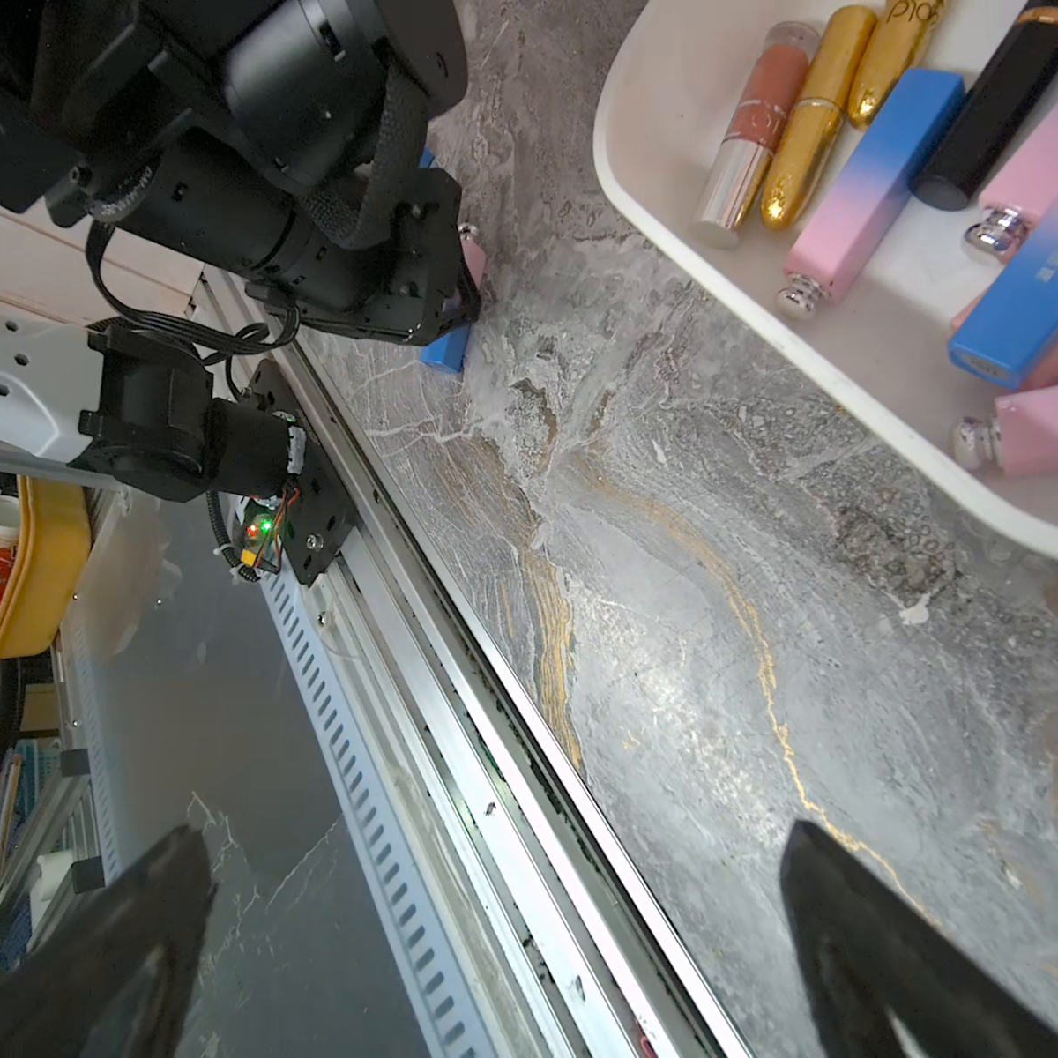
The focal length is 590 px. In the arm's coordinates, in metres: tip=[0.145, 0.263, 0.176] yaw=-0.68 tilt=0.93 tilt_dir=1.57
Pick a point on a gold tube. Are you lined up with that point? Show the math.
Gold tube: pixel (817, 115)
Where the gripper would land if it went straight down: (796, 750)
Offset right in the image: about 0.034 m
Offset up in the image: about 0.218 m
Image right, in the arm's axes = (cos(yaw), sin(yaw)) = (cos(-0.68), sin(-0.68)) = (0.778, -0.629)
Image up, in the arm's axes = (-sin(yaw), cos(yaw)) = (0.629, 0.778)
Move = offset right * image right + offset up * image up = 0.034 * (0.778, -0.629) + 0.218 * (0.629, 0.778) = (0.164, 0.148) m
New position = tip + move = (0.145, 0.263) + (0.164, 0.148) = (0.309, 0.411) m
Distance to move = sqrt(0.164^2 + 0.148^2) = 0.221 m
Lined up (within 0.02 m)? 0.221 >= 0.02, so no
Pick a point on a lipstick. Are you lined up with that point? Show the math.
Lipstick: pixel (1017, 78)
Where the gripper would land if it went straight down: (796, 750)
Offset right in the image: about 0.089 m
Offset up in the image: about 0.199 m
Image right, in the arm's axes = (cos(yaw), sin(yaw)) = (cos(-0.68), sin(-0.68)) = (0.778, -0.629)
Image up, in the arm's axes = (-sin(yaw), cos(yaw)) = (0.629, 0.778)
Move = offset right * image right + offset up * image up = 0.089 * (0.778, -0.629) + 0.199 * (0.629, 0.778) = (0.194, 0.099) m
New position = tip + move = (0.145, 0.263) + (0.194, 0.099) = (0.339, 0.362) m
Distance to move = sqrt(0.194^2 + 0.099^2) = 0.218 m
Lined up (within 0.02 m)? 0.218 >= 0.02, so no
